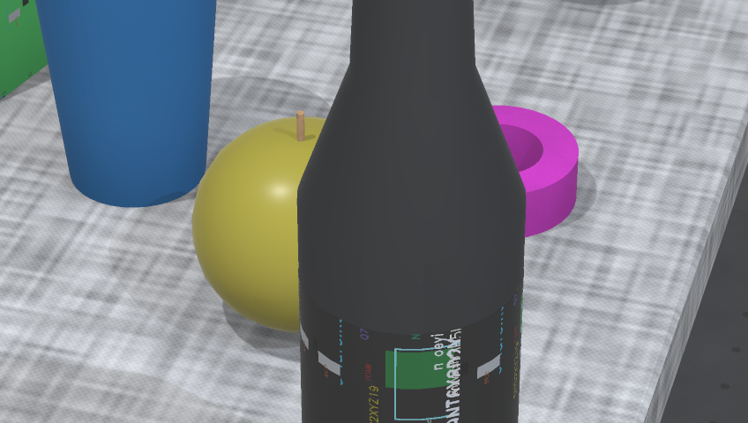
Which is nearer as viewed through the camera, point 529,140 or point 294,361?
point 294,361

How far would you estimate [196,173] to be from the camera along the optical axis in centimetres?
92.2

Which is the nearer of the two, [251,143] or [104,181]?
[251,143]

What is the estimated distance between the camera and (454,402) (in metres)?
0.684

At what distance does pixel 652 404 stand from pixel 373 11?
246 mm

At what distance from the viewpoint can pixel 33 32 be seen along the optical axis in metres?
0.978

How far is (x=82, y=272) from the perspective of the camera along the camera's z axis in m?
0.884

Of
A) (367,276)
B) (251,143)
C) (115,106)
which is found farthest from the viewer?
(115,106)

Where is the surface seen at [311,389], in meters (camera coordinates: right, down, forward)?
(-0.017, 0.048, 0.699)

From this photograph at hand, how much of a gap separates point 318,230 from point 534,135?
266mm

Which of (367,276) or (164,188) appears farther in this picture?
(164,188)

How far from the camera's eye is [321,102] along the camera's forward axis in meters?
0.971

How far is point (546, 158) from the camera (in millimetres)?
906

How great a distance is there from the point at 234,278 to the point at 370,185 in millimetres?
181

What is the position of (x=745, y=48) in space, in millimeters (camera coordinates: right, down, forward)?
(143, -63, 1002)

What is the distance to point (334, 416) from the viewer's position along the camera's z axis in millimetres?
694

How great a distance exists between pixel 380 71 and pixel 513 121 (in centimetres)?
28.8

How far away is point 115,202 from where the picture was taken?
3.001ft

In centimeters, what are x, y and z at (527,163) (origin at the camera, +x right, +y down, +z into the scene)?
(5.5, -1.7, 92.8)

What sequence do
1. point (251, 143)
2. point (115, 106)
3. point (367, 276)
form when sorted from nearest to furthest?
point (367, 276)
point (251, 143)
point (115, 106)

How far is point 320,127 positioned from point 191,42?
7.0cm

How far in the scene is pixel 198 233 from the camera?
835mm
